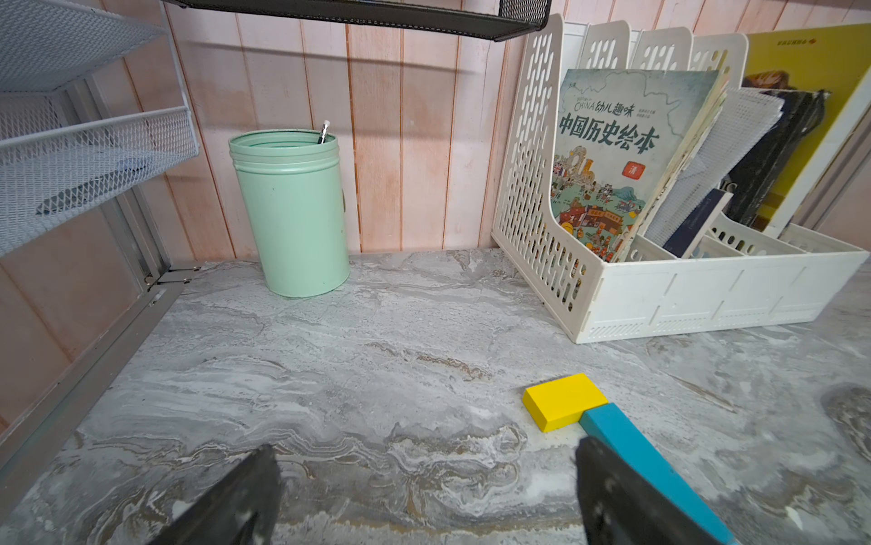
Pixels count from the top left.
Left or right: where is the yellow block @ [558, 402] relative to the jaws?
(A) left
(B) right
B
What's the z-distance of the yellow block @ [558, 402] from the camera?
(A) 378mm
(B) 242mm
(C) 155mm
B
What's the along-axis gap between the gripper tips and the teal block @ [606, 423]?
(A) 350mm
(B) 183mm
(C) 669mm
(D) 96mm
D
